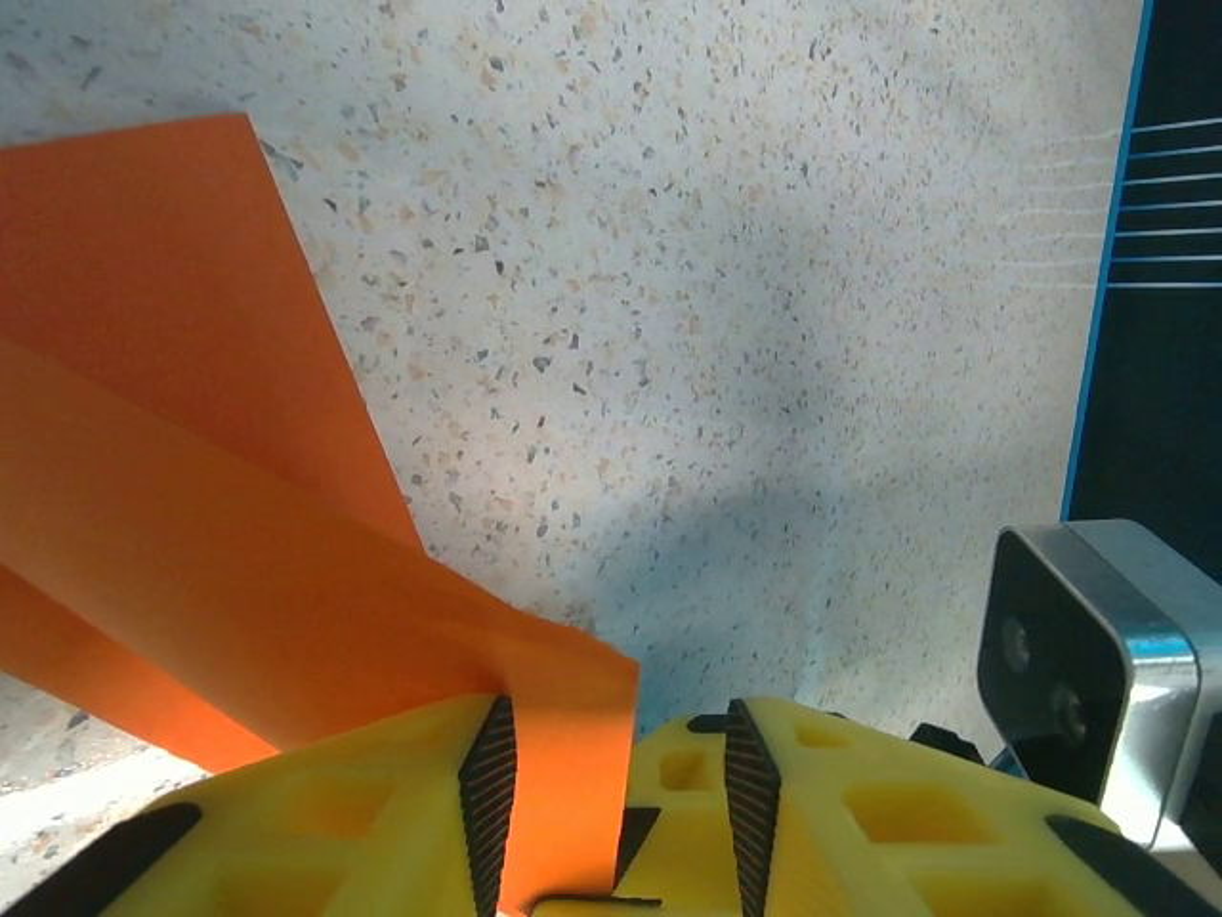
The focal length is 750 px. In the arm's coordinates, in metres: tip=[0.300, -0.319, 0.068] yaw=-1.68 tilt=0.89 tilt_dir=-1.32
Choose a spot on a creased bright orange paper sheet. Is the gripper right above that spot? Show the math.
Creased bright orange paper sheet: pixel (291, 612)
Where the gripper would land: (589, 715)
Gap right in the picture ≈ -0.026 m
Gap up in the picture ≈ 0.014 m
Picture right, in the arm's axes = (cos(yaw), sin(yaw)) = (cos(-1.68), sin(-1.68)) = (-0.109, -0.994)
Picture up, in the arm's axes = (-sin(yaw), cos(yaw)) = (0.994, -0.109)
Move = gap right * picture right + gap up * picture up = -0.026 * (-0.109, -0.994) + 0.014 * (0.994, -0.109) = (0.017, 0.024) m
Goal = tip + move = (0.300, -0.319) + (0.017, 0.024) = (0.317, -0.295) m
Distance to move = sqrt(0.017^2 + 0.024^2) = 0.029 m
Lined up (within 0.02 m)? 0.029 >= 0.02, so no
